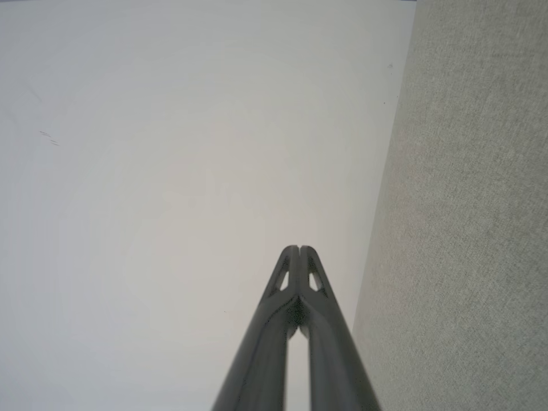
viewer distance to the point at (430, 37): 24.4 cm
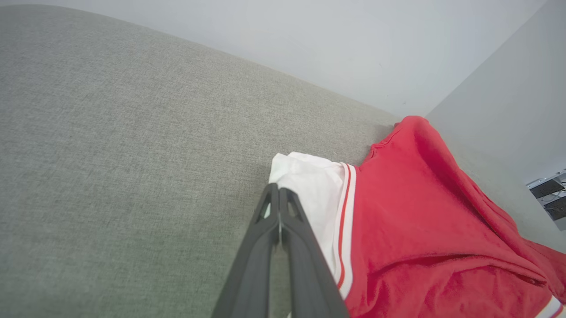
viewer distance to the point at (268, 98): 27.3 cm
